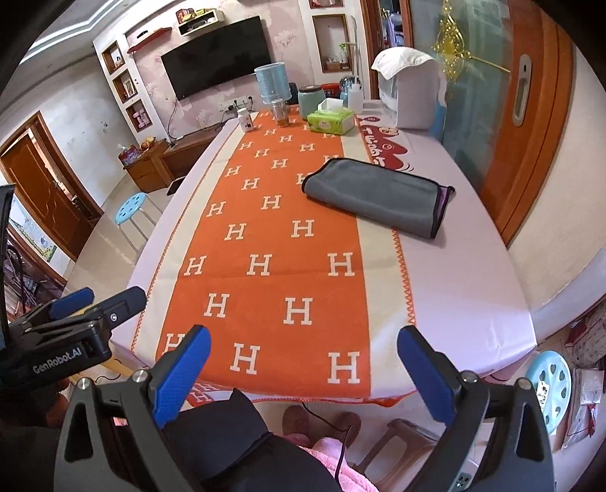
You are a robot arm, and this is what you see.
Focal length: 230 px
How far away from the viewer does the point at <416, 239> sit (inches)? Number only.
15.7
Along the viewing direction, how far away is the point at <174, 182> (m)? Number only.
2.281
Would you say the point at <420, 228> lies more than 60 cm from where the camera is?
No
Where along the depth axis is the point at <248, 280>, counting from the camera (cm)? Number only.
40.9
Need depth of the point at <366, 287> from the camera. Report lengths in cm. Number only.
36.3
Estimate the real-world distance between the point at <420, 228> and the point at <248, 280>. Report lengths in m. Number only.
0.329
